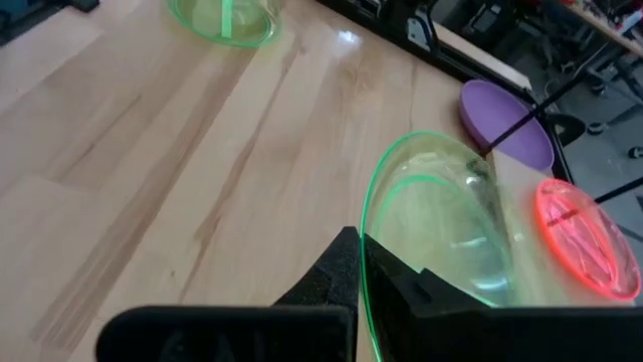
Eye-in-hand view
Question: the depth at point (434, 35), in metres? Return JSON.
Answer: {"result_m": 0.588}

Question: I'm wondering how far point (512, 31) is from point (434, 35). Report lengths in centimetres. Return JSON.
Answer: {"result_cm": 251.3}

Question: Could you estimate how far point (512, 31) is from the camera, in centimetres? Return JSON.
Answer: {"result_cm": 253.4}

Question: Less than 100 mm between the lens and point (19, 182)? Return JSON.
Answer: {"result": false}

